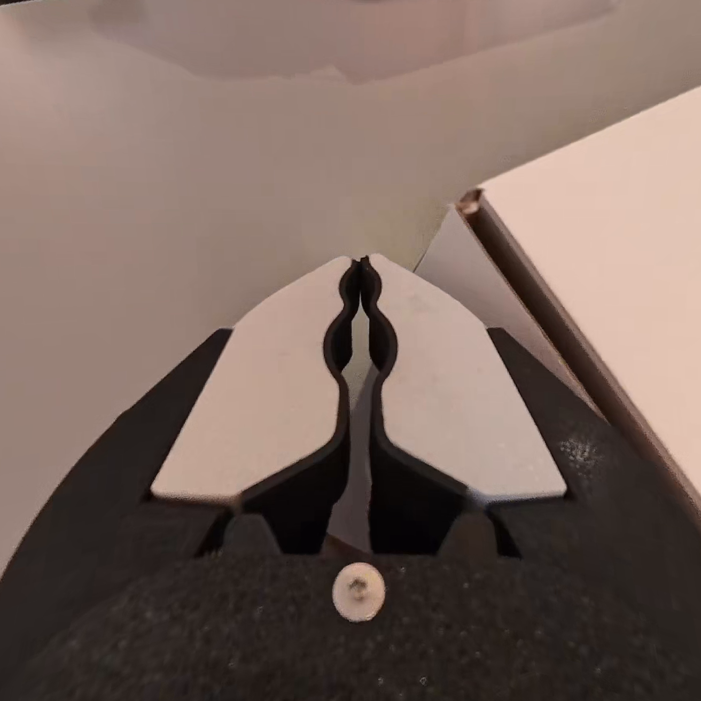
> Which is nearer to us in this shot, point (626, 393) or point (685, 117)?
It looks like point (626, 393) is nearer.
> Depth estimate for point (0, 126), please. Give it in cm. Roughly is fine.
20 cm from the camera.
> Please report the distance between the lens and point (45, 469). Give it in cm. Roughly is fine.
The depth is 18 cm.
> Which of these two is further from the camera: point (240, 353), point (253, 100)?
Farther: point (253, 100)
> Work out how far point (5, 40) is from the camera's viewpoint. Give it in cm. Roughly is fine.
22 cm, roughly.
> Please estimate how far point (45, 469) lies from point (626, 393). Give it in cm. Roughly is fine.
That's roughly 20 cm.
> How far from point (0, 126) is point (240, 353)? Give it in cm. Roughly is fine.
I get 22 cm.
